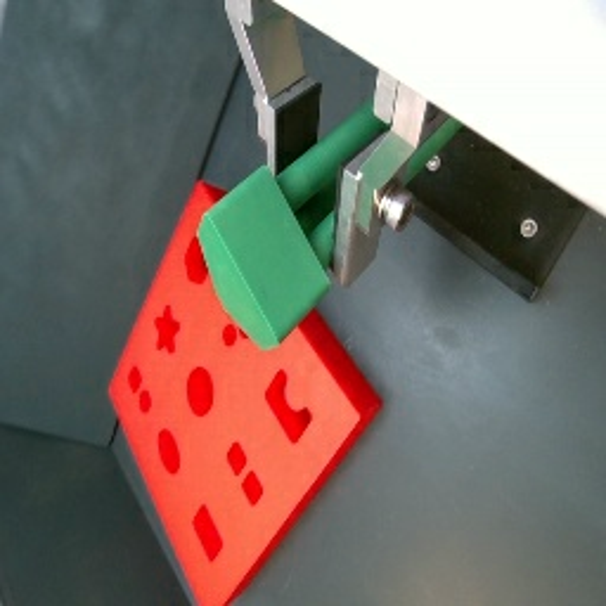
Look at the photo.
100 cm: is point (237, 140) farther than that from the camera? no
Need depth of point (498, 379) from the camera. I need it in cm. 26.7 cm
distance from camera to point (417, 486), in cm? 29.7 cm
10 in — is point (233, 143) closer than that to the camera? no
